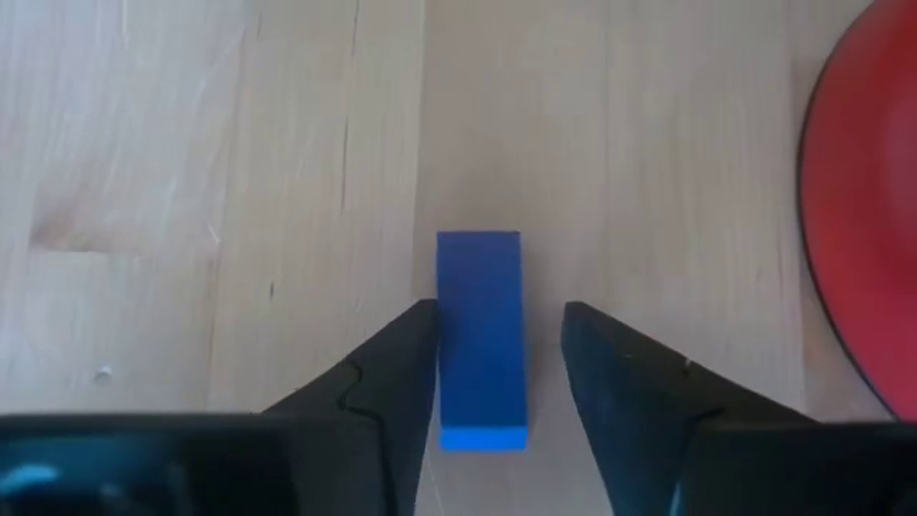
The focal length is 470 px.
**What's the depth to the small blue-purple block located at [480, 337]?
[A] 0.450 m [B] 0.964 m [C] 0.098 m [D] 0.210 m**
[C]

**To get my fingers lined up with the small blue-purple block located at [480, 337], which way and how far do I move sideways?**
0.005 m to the left.

